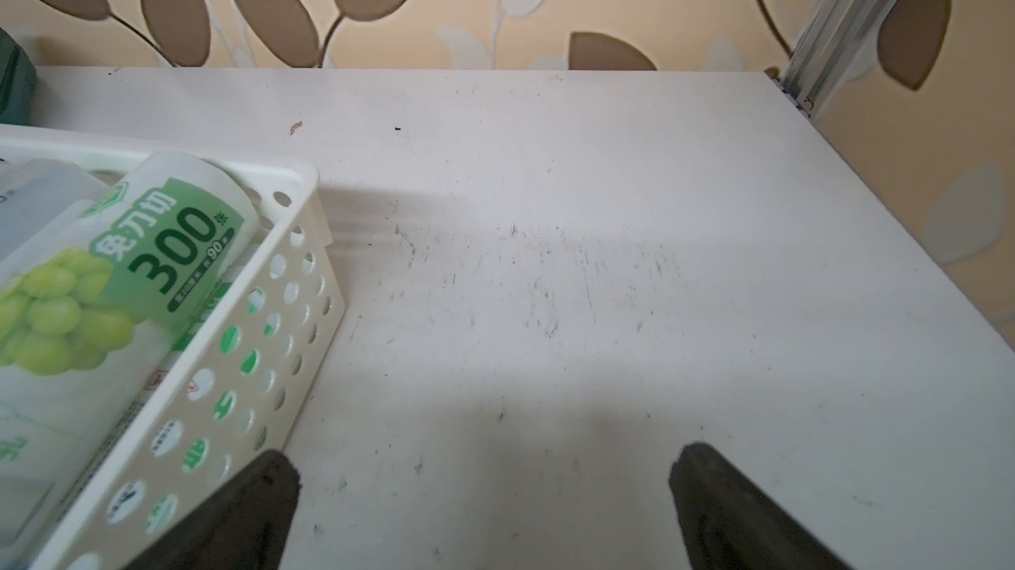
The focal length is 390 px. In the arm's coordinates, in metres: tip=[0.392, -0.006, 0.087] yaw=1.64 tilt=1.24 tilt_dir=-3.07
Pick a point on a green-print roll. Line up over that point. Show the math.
Green-print roll: pixel (61, 303)
Where the gripper would land: (476, 542)
Offset right in the picture: about -0.124 m
Offset up in the picture: about 0.041 m
Picture right, in the arm's axes = (cos(yaw), sin(yaw)) = (cos(1.64), sin(1.64)) = (-0.069, 0.998)
Picture up, in the arm's axes = (-sin(yaw), cos(yaw)) = (-0.998, -0.069)
Move = offset right * picture right + offset up * picture up = -0.124 * (-0.069, 0.998) + 0.041 * (-0.998, -0.069) = (-0.032, -0.127) m
New position = tip + move = (0.392, -0.006) + (-0.032, -0.127) = (0.360, -0.133) m
Distance to move = sqrt((-0.032)^2 + (-0.127)^2) = 0.131 m
Lined up before the move (within 0.02 m)? 0.131 >= 0.02, so no
